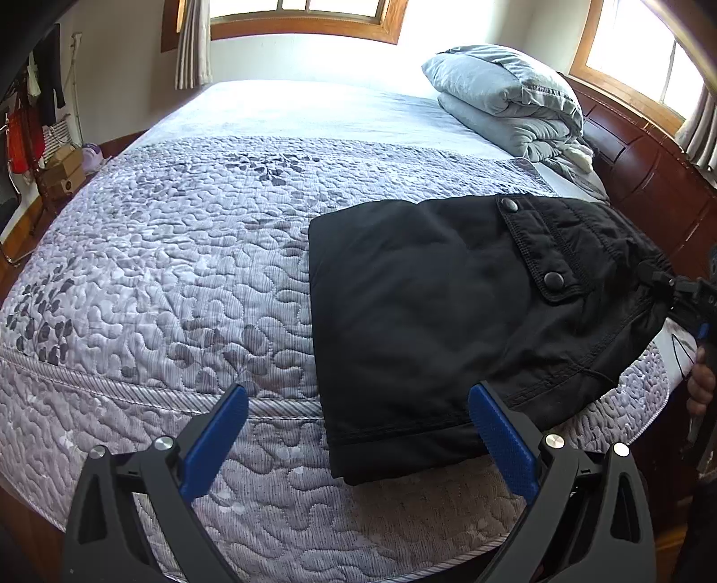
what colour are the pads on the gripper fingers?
Blue
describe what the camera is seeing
A dark garment with a snapped flap lies on a bed with a quilted floral cover, with blue-padded gripper fingers in front, another gripper at the right holding the garment, and folded bedding near the headboard.
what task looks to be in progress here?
Folding or laying out a garment
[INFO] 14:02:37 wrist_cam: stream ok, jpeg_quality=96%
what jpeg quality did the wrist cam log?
The wrist cam logged a jpeg quality of 96%.
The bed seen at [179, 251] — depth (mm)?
242
